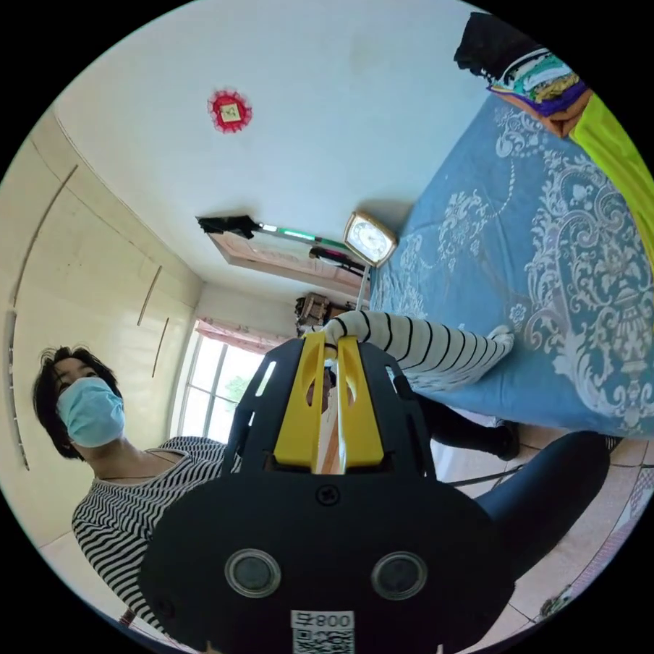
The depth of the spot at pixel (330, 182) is 4.7 feet.
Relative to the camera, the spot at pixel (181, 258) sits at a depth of 12.3 feet.
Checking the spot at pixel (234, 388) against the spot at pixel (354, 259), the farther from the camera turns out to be the spot at pixel (234, 388).
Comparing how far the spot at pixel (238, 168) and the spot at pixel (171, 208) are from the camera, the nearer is the spot at pixel (238, 168).
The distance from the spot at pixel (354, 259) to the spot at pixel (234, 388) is 14.3 feet.
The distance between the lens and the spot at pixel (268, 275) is 12.4 feet.
